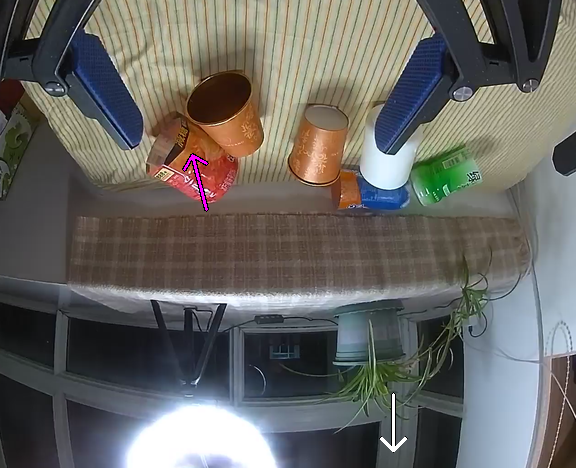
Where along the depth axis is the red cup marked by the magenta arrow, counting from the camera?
About 300 mm.
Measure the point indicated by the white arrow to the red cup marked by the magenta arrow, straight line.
About 1366 mm.
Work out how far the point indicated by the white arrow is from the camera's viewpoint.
About 914 mm.
